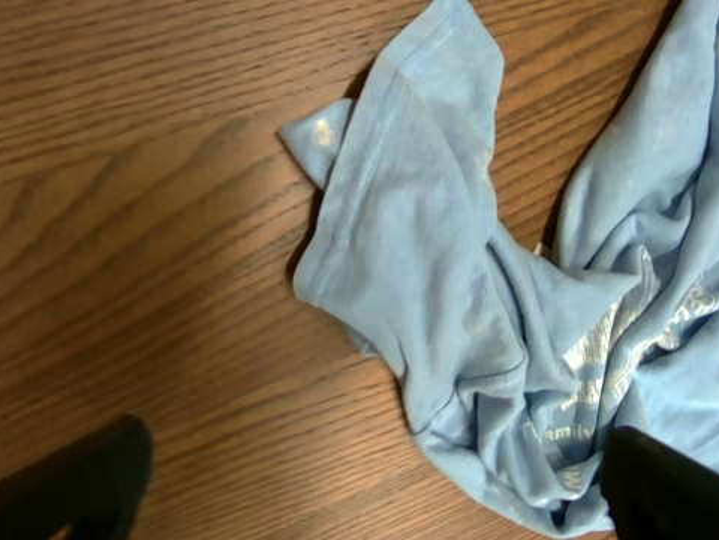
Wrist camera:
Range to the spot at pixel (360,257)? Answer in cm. 21.0 cm
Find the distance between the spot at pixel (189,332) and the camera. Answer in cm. 22.0 cm
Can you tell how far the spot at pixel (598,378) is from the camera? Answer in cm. 25.1 cm
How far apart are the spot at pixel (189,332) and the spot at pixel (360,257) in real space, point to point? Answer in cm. 8.4 cm
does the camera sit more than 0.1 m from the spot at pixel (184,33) yes
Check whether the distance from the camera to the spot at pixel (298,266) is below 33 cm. yes
